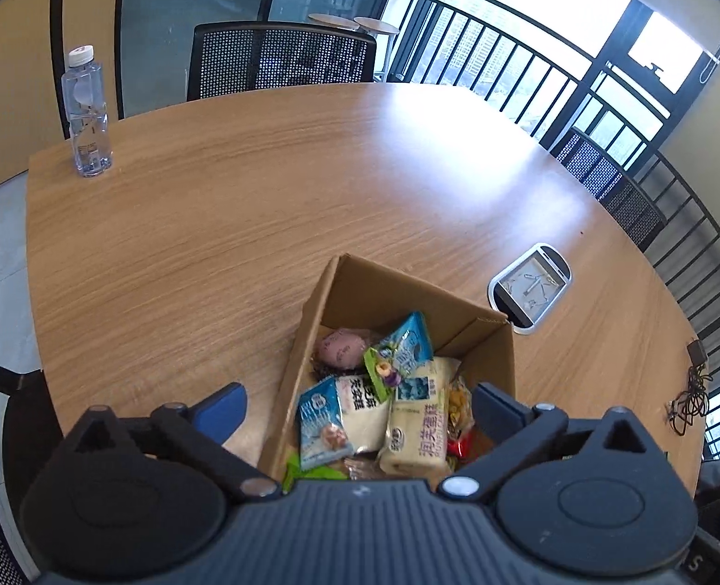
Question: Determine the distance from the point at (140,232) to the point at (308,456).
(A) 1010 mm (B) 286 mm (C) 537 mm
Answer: B

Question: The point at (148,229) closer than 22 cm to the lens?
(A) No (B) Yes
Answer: A

